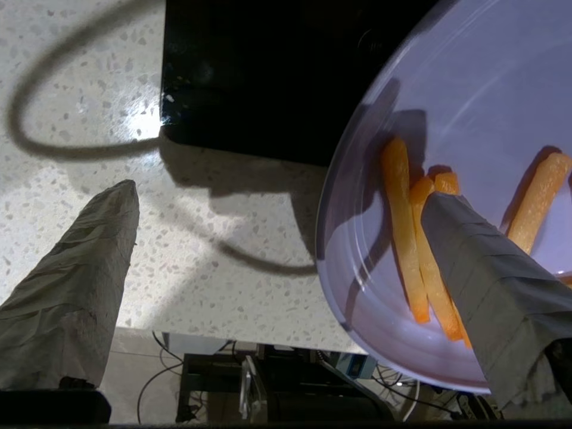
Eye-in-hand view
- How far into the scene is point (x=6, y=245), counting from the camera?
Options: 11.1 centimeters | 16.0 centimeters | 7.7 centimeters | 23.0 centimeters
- 16.0 centimeters
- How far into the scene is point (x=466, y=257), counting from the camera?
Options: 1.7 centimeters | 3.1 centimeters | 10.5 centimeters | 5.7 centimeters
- 10.5 centimeters
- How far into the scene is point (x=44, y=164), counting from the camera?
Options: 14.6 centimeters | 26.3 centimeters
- 14.6 centimeters
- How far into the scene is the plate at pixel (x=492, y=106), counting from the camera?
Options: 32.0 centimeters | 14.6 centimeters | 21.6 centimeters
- 14.6 centimeters
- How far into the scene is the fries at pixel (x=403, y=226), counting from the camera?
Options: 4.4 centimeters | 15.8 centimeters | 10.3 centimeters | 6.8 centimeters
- 15.8 centimeters
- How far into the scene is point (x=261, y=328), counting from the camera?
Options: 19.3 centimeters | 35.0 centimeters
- 19.3 centimeters
